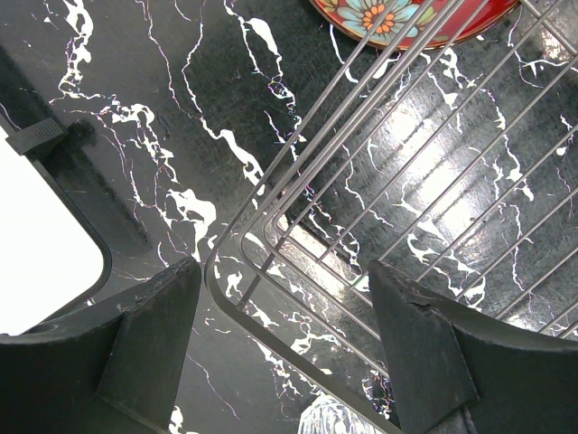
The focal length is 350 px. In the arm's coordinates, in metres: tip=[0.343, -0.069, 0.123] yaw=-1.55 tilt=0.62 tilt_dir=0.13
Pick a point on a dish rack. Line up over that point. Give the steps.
Dish rack: at (275, 212)
Spot straight below the gripper: (299, 209)
Error right in the picture ≈ -0.017 m
Error up in the picture ≈ -0.002 m
Picture right, in the arm's axes = (cos(yaw), sin(yaw)) = (cos(-1.55), sin(-1.55)) = (0.021, -1.000)
Picture up, in the arm's axes = (-sin(yaw), cos(yaw)) = (1.000, 0.021)
Move = error right × picture right + error up × picture up = -0.017 × (0.021, -1.000) + (-0.002) × (1.000, 0.021) = (-0.002, 0.017) m
Goal = tip + move = (0.343, -0.069) + (-0.002, 0.017) = (0.341, -0.052) m
Distance to move = √((-0.002)² + 0.017²) = 0.017 m
Lined up before moving (within 0.02 m)? 0.017 < 0.02, so yes
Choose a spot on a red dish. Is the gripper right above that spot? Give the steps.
Red dish: at (352, 17)
Spot straight below the gripper: (299, 209)
Error right in the picture ≈ 0.030 m
Error up in the picture ≈ 0.121 m
Picture right, in the arm's axes = (cos(yaw), sin(yaw)) = (cos(-1.55), sin(-1.55)) = (0.021, -1.000)
Picture up, in the arm's axes = (-sin(yaw), cos(yaw)) = (1.000, 0.021)
Move = error right × picture right + error up × picture up = 0.030 × (0.021, -1.000) + 0.121 × (1.000, 0.021) = (0.122, -0.027) m
Goal = tip + move = (0.343, -0.069) + (0.122, -0.027) = (0.465, -0.096) m
Distance to move = √(0.122² + (-0.027)²) = 0.125 m
Lined up (within 0.02 m)? 0.125 ≥ 0.02, so no
